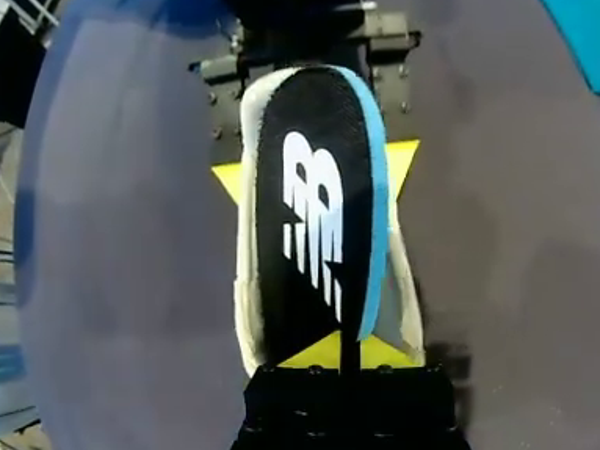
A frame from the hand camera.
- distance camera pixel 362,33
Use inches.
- 5.8 in.
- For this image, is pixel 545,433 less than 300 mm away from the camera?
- Yep.
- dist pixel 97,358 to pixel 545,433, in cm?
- 38.2 cm.
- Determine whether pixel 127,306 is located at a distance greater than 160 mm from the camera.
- Yep.
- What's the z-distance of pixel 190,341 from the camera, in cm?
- 22.9 cm.
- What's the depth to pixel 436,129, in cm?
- 21.4 cm.
